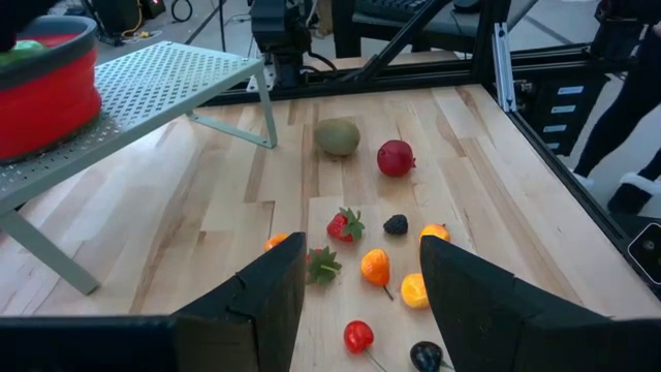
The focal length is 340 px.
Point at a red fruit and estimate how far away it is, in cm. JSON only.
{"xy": [396, 158], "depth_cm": 42.3}
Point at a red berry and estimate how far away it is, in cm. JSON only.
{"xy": [359, 334], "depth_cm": 27.3}
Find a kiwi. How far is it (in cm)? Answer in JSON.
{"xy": [338, 134], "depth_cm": 46.7}
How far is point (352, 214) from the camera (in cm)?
36.6
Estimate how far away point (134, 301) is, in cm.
33.5
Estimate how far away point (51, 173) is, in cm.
27.8
